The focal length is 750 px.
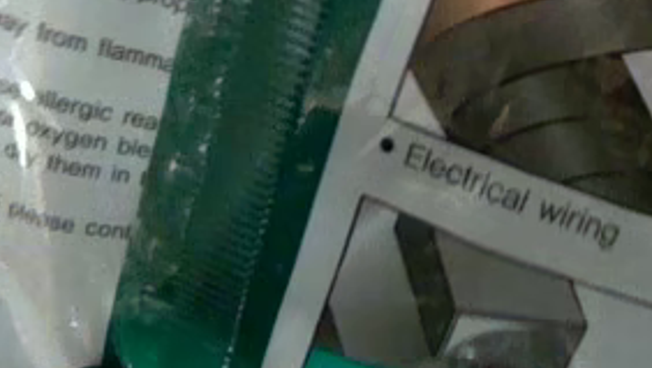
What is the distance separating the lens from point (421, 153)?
0.281ft

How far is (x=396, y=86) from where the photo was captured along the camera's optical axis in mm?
84

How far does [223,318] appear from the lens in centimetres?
9.5

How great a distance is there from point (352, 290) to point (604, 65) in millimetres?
39

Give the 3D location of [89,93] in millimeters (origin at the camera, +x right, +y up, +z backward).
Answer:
(-26, 10, -90)

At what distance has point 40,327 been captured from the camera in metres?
0.100

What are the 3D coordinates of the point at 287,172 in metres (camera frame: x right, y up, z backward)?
(-0.004, 0.001, -0.088)

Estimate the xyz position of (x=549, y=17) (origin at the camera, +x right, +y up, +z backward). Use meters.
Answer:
(0.024, 0.018, -0.078)

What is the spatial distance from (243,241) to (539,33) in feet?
0.137

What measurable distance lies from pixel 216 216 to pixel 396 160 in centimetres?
2.2

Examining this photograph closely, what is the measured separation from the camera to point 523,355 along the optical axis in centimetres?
9.0

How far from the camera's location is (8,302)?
100 millimetres

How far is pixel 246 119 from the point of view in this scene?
0.287ft

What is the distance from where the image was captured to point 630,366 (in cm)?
8.9

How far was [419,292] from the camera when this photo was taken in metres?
0.090

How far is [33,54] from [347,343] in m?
0.049
